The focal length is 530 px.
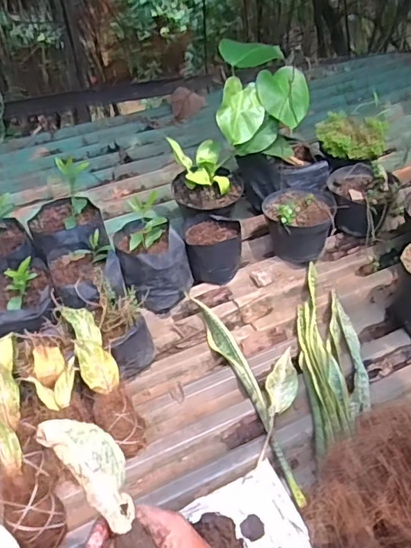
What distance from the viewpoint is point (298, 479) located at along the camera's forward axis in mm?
882

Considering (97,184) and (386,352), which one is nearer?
(386,352)

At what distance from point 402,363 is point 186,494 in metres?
0.483

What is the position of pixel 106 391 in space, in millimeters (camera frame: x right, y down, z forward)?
(-165, 197, 905)

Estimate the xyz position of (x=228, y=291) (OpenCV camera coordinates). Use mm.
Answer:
(52, 40, 1219)

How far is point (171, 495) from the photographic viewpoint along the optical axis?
880 mm

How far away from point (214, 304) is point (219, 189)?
0.918 ft

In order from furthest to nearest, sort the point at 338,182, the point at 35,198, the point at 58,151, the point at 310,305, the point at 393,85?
the point at 393,85, the point at 58,151, the point at 35,198, the point at 338,182, the point at 310,305

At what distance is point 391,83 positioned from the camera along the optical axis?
1.951 m

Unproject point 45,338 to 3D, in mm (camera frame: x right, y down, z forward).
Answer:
(-297, 119, 1008)

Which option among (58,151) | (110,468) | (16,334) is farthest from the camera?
(58,151)

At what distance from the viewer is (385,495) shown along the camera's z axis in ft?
2.497

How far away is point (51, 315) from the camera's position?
1047 mm

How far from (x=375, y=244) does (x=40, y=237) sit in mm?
750

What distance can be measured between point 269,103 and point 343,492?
821 mm

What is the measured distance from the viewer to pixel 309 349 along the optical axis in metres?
1.045

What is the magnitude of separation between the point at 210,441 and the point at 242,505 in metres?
0.173

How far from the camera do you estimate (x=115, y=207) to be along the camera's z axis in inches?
57.67

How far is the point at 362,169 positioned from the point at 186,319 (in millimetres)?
586

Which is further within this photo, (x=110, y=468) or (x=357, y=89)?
(x=357, y=89)

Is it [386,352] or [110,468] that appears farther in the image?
[386,352]

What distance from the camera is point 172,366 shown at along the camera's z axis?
3.526 ft

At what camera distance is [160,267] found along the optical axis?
110.4cm
